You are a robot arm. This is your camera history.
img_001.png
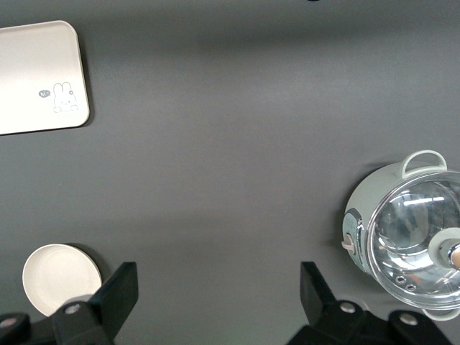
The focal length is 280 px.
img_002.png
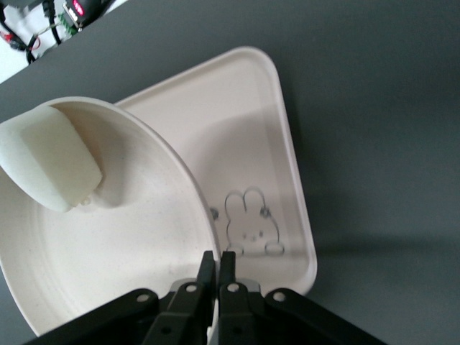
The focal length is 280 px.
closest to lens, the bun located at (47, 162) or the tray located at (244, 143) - The bun.
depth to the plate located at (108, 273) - 9in.
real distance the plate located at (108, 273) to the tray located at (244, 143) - 6in.
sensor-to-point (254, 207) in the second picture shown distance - 10in.
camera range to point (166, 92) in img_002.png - 11in.
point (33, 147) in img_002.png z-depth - 6in.
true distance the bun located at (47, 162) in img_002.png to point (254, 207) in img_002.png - 6in.
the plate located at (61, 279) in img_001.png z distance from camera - 27in.
